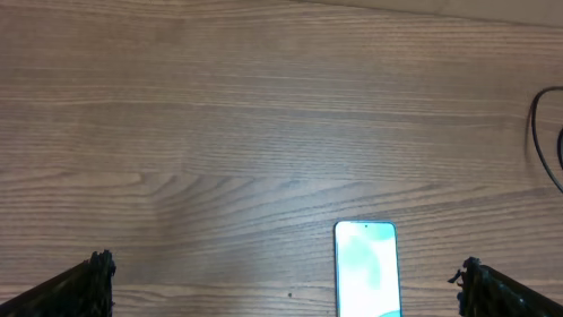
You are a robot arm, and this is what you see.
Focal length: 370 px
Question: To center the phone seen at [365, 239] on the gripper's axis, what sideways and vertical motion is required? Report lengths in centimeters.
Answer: right: 9.0 centimeters, down: 21.6 centimeters

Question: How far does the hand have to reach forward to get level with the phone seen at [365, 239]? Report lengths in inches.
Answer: ~10.9 inches

